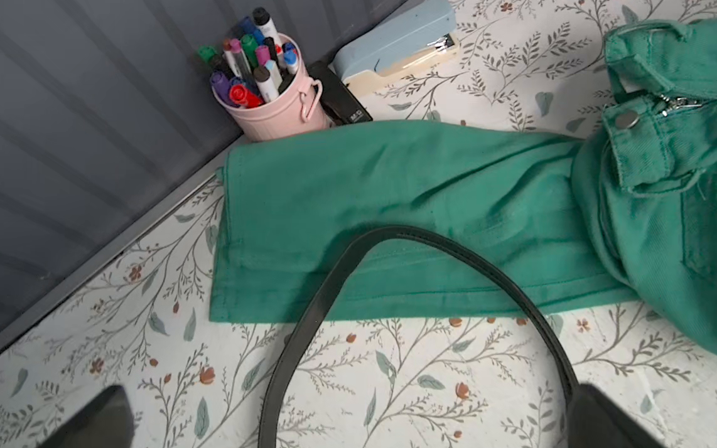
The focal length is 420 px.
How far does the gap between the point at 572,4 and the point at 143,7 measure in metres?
0.480

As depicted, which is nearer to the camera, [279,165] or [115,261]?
[279,165]

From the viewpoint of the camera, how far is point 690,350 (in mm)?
357

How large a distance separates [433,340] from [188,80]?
354 mm

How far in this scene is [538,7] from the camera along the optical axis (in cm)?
50.2

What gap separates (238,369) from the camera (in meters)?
0.419

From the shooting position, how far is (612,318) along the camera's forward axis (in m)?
0.374

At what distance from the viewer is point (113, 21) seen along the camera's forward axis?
1.167 feet

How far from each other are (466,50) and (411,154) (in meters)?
0.168

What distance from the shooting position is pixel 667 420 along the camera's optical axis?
34.5 cm

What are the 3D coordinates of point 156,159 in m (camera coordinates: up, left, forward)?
(0.073, 0.239, 0.485)

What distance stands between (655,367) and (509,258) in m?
0.129

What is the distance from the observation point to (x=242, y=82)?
0.371 meters

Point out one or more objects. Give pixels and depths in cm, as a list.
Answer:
- belt (400, 233): 41.3 cm

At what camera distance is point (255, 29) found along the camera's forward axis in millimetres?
386

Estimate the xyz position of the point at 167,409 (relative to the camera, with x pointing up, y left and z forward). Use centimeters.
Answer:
(-16.2, 18.2, 41.9)

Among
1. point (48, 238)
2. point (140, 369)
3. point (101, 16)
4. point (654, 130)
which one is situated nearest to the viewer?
point (654, 130)

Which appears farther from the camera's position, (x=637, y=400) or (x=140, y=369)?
(x=140, y=369)
